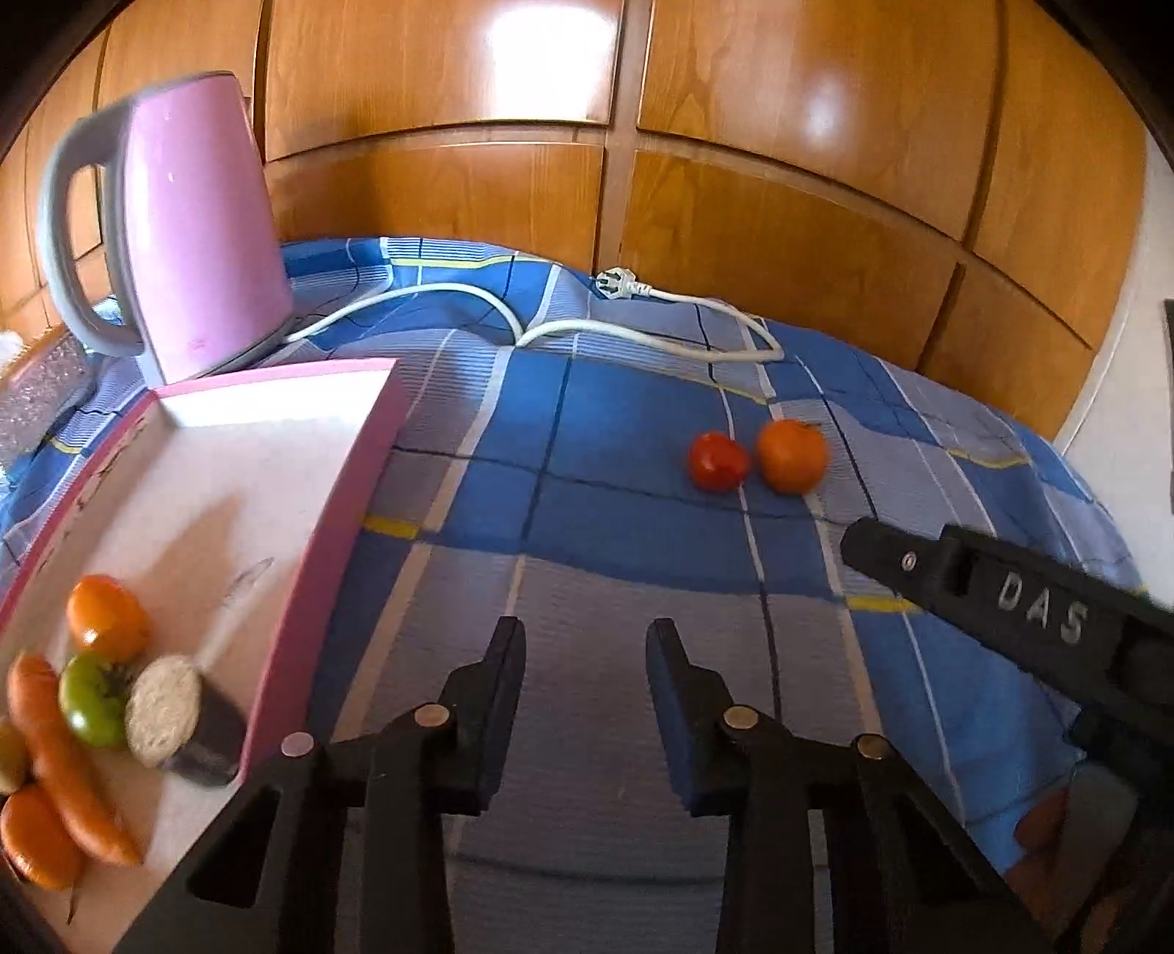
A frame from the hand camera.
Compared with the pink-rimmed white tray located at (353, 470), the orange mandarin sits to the right in the photo.
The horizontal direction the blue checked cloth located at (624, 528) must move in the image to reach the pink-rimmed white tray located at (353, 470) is left.
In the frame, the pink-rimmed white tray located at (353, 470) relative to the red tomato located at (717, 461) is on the left.
